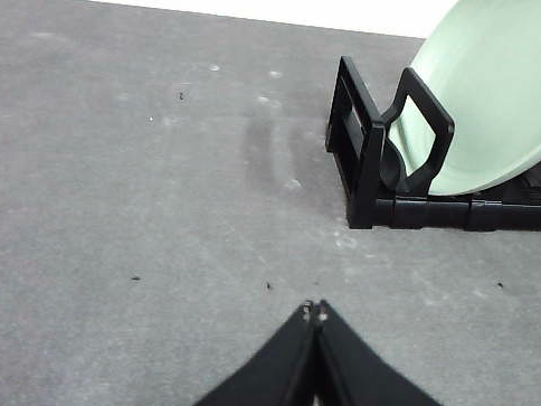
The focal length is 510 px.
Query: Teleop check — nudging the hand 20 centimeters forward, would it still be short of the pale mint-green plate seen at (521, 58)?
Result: yes
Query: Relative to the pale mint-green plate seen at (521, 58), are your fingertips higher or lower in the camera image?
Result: lower
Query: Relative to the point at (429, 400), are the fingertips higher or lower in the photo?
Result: higher
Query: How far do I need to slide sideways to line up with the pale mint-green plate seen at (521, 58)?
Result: 14.7 centimeters right
